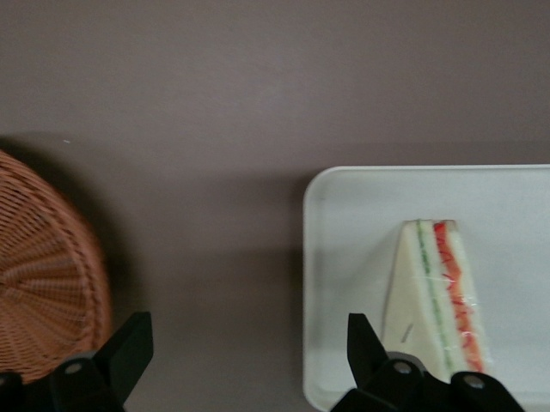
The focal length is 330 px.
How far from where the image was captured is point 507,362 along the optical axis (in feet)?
1.145

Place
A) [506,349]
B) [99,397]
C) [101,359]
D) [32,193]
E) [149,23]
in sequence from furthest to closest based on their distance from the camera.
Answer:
[506,349] > [149,23] > [32,193] > [101,359] > [99,397]

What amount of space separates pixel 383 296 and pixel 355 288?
0.030 metres

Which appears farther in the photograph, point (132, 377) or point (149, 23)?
point (149, 23)

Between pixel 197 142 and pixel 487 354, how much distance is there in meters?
0.297

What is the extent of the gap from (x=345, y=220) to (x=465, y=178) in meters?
0.116

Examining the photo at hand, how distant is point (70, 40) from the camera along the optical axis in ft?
0.962

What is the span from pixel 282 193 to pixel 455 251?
16.4cm

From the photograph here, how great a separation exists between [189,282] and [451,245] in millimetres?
255

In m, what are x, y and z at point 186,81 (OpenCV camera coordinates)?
(-0.082, -0.116, 0.298)

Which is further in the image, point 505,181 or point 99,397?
point 505,181

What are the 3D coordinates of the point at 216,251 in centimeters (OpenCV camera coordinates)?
(-6.1, 4.1, 33.2)

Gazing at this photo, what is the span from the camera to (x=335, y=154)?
12.16 inches

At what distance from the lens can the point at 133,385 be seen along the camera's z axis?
130mm

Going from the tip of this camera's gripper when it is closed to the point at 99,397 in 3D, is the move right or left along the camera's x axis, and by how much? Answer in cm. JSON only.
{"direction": "left", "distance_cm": 3.3}

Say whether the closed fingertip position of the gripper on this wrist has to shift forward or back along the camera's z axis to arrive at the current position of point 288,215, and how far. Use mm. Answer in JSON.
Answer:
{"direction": "forward", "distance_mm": 159}

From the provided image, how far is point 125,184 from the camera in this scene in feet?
1.047

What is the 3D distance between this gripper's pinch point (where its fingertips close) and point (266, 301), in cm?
18.4

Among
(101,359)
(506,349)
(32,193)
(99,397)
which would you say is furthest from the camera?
(506,349)

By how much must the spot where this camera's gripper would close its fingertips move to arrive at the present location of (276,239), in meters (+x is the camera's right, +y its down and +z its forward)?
(0.011, -0.024, 0.165)

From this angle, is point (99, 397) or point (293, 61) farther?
point (293, 61)

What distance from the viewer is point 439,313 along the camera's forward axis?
0.876 ft

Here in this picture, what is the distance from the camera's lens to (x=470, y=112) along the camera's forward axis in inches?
11.71

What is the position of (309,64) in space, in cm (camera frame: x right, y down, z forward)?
(2.9, -12.9, 29.3)

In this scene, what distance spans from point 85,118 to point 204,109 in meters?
0.112

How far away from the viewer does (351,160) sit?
1.014ft

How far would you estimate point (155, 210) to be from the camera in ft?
1.063
